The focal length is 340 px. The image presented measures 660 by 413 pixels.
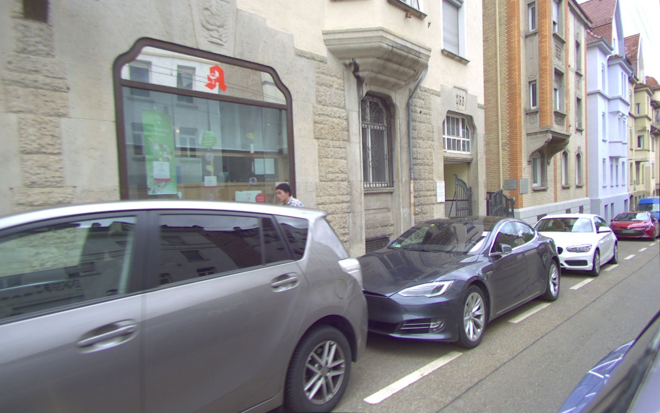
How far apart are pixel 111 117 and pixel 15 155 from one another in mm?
1134

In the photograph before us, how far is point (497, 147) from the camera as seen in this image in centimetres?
1471

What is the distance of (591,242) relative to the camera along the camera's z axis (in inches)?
306

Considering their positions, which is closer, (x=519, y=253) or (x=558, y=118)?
(x=519, y=253)

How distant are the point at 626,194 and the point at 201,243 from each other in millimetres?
36576

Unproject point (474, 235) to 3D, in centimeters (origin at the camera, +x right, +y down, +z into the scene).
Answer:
(298, 64, 681)

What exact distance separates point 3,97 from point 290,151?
4061mm

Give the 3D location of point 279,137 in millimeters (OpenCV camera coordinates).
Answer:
(-952, -1299, 7057)

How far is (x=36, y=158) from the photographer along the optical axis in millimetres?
4146

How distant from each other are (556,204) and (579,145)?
18.0ft

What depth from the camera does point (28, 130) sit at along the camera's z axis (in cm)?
411

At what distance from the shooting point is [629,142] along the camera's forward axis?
88.3ft

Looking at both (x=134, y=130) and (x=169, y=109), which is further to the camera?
(x=169, y=109)

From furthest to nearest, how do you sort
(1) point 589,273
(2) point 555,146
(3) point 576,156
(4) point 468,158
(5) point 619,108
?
(5) point 619,108 > (3) point 576,156 > (2) point 555,146 > (4) point 468,158 > (1) point 589,273

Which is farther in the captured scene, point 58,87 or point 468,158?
point 468,158

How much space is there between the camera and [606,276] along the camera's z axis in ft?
24.8

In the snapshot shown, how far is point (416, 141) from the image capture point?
365 inches

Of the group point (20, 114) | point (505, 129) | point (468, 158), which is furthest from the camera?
point (505, 129)

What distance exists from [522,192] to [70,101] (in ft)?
49.7

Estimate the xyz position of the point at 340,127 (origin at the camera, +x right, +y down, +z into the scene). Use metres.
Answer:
(0.32, -1.58, 7.45)

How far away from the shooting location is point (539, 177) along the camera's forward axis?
16.4 meters

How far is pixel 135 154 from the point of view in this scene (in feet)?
16.5

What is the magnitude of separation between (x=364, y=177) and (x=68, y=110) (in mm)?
5818
